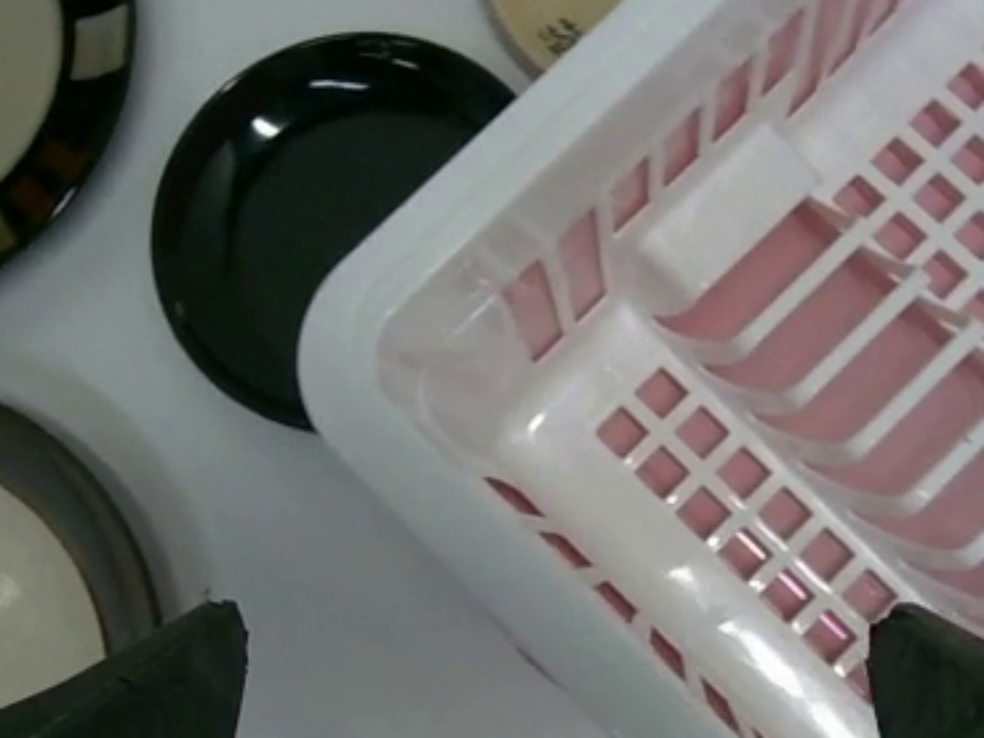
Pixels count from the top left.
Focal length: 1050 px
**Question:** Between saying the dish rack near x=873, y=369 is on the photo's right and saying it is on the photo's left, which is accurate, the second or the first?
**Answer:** the first

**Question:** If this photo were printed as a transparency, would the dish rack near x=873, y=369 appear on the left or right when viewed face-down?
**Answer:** left

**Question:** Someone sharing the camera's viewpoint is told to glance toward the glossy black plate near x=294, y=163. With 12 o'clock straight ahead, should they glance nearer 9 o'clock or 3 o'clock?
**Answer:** 9 o'clock

